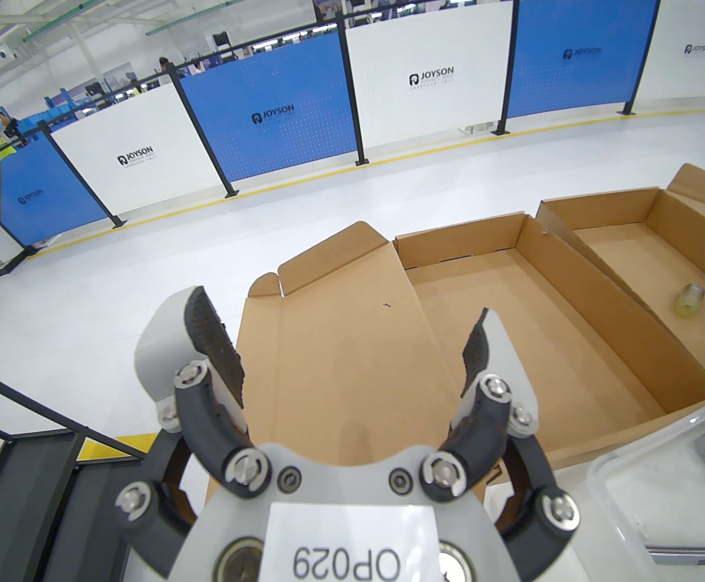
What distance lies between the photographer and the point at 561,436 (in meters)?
0.24

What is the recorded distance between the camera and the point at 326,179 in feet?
8.23

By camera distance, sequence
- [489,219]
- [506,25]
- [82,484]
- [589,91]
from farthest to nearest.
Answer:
[589,91] > [506,25] > [82,484] > [489,219]

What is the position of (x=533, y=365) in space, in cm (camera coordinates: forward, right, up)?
(29.8, 22.2, -8.1)

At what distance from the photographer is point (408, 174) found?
2272 millimetres

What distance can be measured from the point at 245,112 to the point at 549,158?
8.704 ft

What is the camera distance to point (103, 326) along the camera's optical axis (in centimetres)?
161.0

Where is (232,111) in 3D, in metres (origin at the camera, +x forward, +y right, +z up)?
(2.303, -0.992, 1.660)

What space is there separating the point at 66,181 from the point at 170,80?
1.44m

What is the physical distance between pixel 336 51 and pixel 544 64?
72.51 inches

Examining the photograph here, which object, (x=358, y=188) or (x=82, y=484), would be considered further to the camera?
(x=358, y=188)

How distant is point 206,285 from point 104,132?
1946mm

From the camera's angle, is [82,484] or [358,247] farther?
[82,484]

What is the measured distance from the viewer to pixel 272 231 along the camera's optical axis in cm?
202.3

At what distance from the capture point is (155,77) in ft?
6.91

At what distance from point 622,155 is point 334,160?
2.50m

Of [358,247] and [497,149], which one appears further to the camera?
[497,149]

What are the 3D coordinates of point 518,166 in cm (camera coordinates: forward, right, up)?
(206.1, 142.5, 104.2)

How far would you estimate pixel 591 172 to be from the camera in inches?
71.74

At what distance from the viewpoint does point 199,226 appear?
2.30 meters

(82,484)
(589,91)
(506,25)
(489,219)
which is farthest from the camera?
(589,91)

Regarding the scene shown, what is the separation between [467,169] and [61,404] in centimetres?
313.2

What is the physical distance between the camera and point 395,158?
101.82 inches
